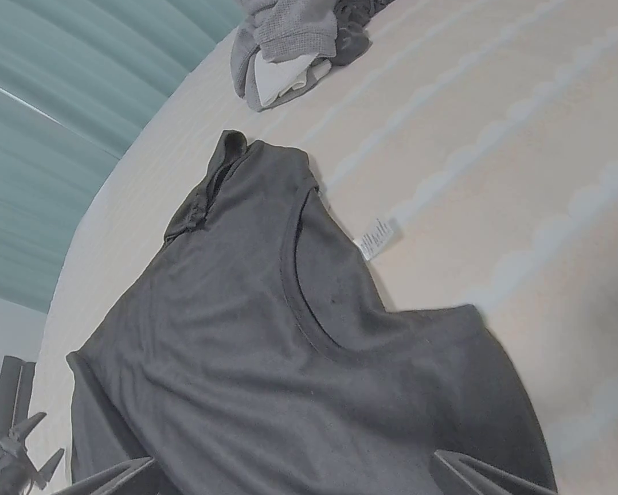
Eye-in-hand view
What depth would a depth sensor at the camera report for the surface at (390, 371)?
Answer:
around 5.4 inches
How far does the surface at (233, 303) lie from the point of view of this shot?
Answer:
around 9.4 inches
Work out how far the surface at (473, 435) is from the camera's viewpoint.
Answer:
around 4.1 inches
distance from camera to the surface at (315, 494)?
Answer:
around 4.9 inches
